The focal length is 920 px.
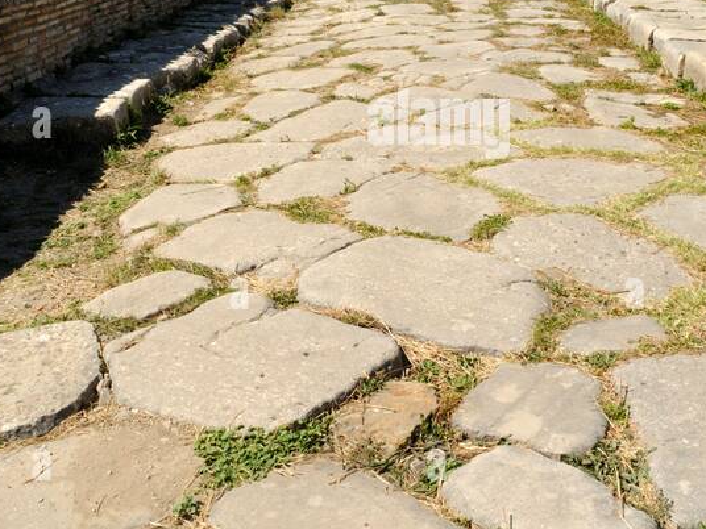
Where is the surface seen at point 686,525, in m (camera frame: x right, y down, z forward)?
(0.75, 0.58, 2.05)

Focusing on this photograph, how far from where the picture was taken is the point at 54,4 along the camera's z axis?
621cm

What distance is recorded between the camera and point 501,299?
3091mm

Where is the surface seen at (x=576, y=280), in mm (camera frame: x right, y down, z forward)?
(795, 57, 3202)

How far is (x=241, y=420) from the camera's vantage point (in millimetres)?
2521

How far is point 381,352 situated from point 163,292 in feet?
3.01

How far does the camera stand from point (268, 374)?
2.71m

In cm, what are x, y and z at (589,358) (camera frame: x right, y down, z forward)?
(71, 28, 271)

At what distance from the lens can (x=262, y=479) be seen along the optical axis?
7.54ft

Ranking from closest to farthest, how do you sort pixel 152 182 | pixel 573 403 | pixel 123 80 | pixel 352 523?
pixel 352 523
pixel 573 403
pixel 152 182
pixel 123 80

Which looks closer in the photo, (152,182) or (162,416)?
(162,416)

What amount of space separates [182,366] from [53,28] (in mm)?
4126

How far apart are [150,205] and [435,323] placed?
1.79 meters

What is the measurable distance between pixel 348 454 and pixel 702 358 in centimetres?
111

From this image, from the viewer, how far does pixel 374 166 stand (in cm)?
450

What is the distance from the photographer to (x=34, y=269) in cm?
365

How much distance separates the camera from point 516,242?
11.6 feet

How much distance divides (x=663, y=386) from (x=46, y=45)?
4.86m

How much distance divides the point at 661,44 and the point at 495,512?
5119mm

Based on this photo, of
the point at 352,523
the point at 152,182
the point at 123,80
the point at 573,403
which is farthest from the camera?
the point at 123,80

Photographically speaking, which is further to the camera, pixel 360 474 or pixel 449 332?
pixel 449 332

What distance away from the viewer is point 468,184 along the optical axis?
4.17m

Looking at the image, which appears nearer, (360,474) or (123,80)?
(360,474)
